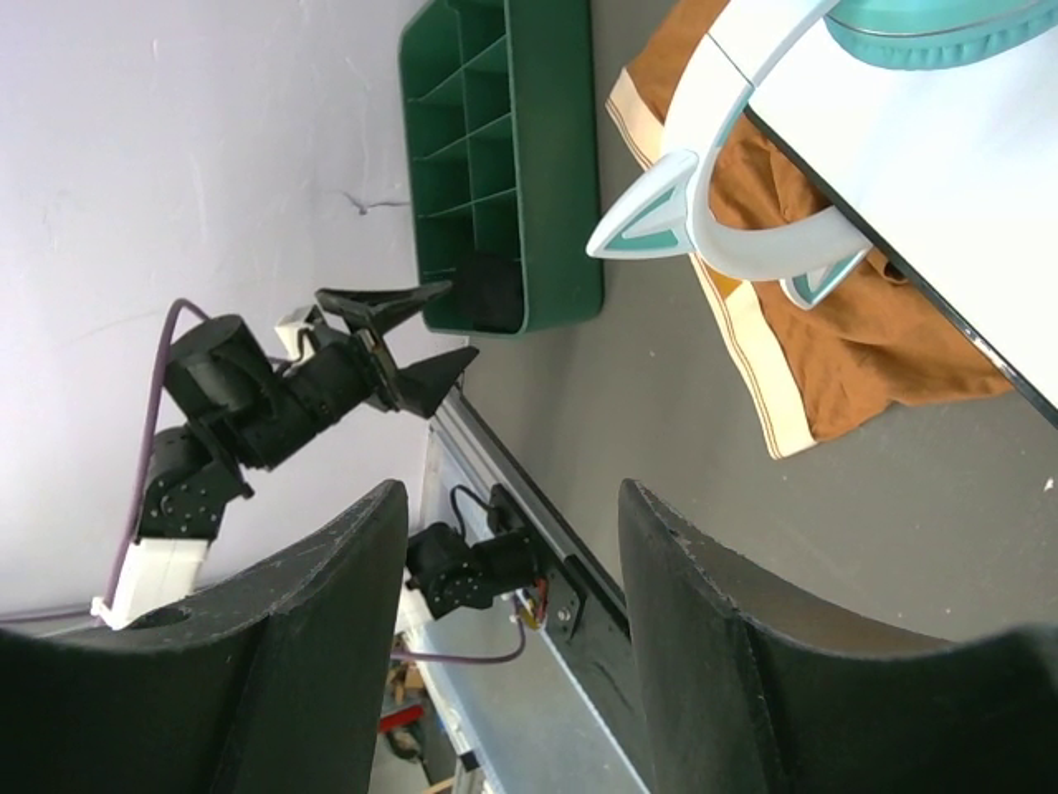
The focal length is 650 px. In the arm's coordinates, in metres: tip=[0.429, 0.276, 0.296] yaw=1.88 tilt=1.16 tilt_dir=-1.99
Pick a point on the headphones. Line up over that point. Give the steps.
Headphones: pixel (663, 215)
Going straight down, the gripper lands at: (1043, 384)
Offset right in the image ≈ -0.074 m
Offset up in the image ≈ 0.069 m
Image right, in the arm's axes = (cos(yaw), sin(yaw)) = (cos(1.88), sin(1.88)) = (-0.304, 0.953)
Image up, in the arm's axes = (-sin(yaw), cos(yaw)) = (-0.953, -0.304)
Move = offset right · image right + offset up · image up = -0.074 · (-0.304, 0.953) + 0.069 · (-0.953, -0.304) = (-0.043, -0.091) m
Goal = tip + move = (0.429, 0.276) + (-0.043, -0.091) = (0.386, 0.185) m
Length of the move = √((-0.043)² + (-0.091)²) = 0.101 m
Lined up before the move (within 0.02 m)? 0.101 ≥ 0.02, so no
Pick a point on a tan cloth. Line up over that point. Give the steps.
Tan cloth: pixel (872, 348)
Going straight down, the gripper lands at: (1043, 384)
Offset right in the image ≈ -0.074 m
Offset up in the image ≈ 0.008 m
Image right, in the arm's axes = (cos(yaw), sin(yaw)) = (cos(1.88), sin(1.88)) = (-0.304, 0.953)
Image up, in the arm's axes = (-sin(yaw), cos(yaw)) = (-0.953, -0.304)
Move = offset right · image right + offset up · image up = -0.074 · (-0.304, 0.953) + 0.008 · (-0.953, -0.304) = (0.015, -0.073) m
Goal = tip + move = (0.429, 0.276) + (0.015, -0.073) = (0.444, 0.203) m
Length of the move = √(0.015² + (-0.073)²) = 0.075 m
Lined up before the move (within 0.02 m)? 0.075 ≥ 0.02, so no
